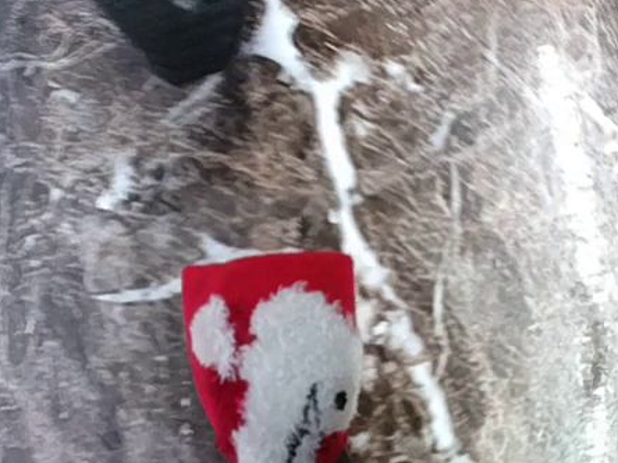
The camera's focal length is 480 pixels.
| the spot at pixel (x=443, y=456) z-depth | 11 cm |
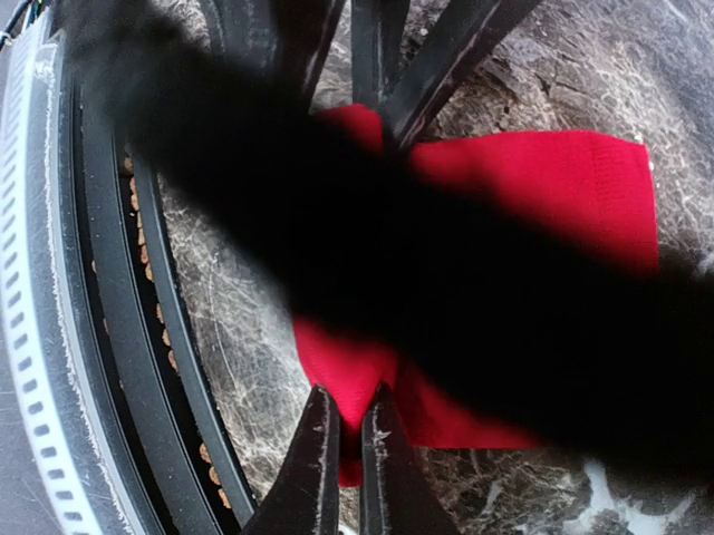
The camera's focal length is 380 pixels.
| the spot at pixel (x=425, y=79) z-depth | 8 cm |
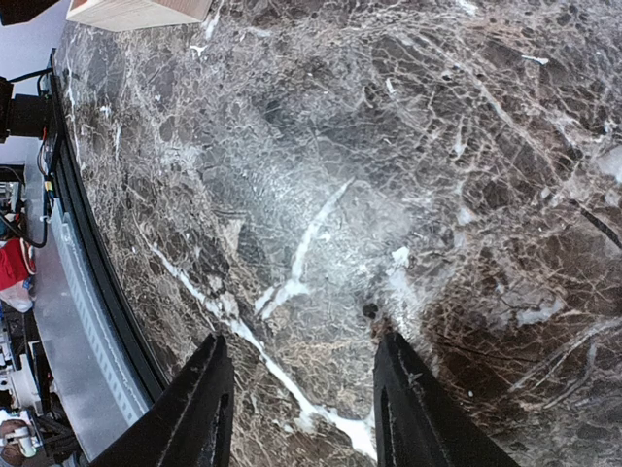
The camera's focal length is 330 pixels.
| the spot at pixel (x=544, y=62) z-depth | 7 cm |
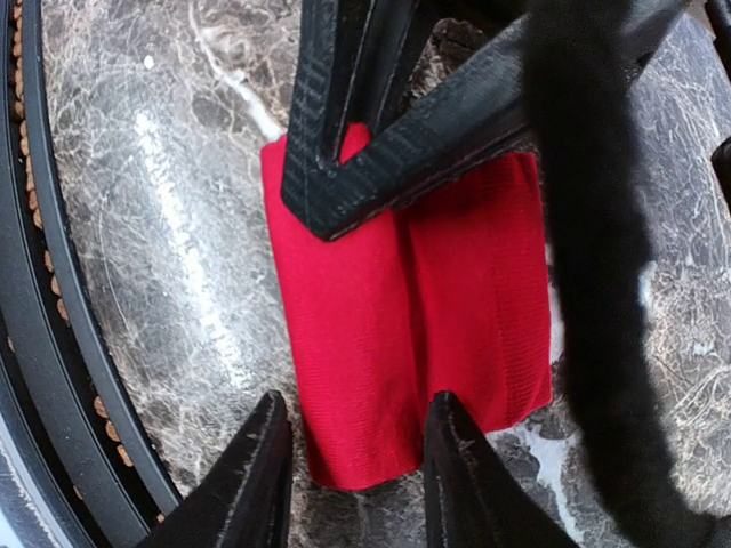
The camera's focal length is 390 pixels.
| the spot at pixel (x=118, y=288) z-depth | 10 cm |
